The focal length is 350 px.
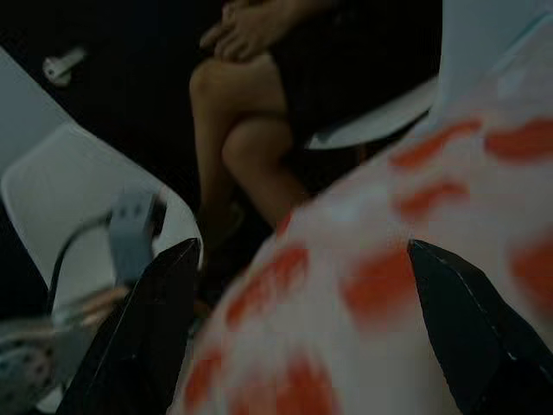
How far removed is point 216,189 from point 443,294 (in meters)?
0.755

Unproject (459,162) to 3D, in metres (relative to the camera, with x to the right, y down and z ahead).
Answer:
(0.097, -0.022, 0.185)

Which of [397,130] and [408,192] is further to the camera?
[397,130]

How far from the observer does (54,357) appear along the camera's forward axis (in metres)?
0.260

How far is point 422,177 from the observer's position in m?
0.192

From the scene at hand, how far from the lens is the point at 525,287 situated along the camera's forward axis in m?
0.123

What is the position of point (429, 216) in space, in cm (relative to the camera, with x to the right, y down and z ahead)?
(7.3, 0.6, 16.8)

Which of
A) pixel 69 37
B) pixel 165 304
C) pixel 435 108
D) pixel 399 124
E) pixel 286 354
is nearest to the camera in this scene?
pixel 165 304

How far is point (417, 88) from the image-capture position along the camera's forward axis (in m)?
0.608

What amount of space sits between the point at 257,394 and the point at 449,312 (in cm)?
10.3

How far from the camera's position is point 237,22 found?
60.6 cm

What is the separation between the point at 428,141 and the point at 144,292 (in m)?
0.190

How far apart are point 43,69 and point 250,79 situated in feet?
2.069

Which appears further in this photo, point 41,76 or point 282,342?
point 41,76

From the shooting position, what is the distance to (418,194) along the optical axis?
7.18 inches

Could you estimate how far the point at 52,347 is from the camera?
10.27 inches

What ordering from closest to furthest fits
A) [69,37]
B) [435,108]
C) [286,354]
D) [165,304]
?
[165,304], [286,354], [435,108], [69,37]

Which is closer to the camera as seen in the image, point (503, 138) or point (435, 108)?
point (503, 138)

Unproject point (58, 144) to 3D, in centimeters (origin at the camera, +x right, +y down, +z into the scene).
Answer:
(-54.7, -14.8, 87.5)

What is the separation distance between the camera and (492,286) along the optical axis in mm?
81

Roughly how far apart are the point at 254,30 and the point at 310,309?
1.856ft

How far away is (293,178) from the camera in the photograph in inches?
31.26

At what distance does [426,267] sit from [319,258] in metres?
0.092
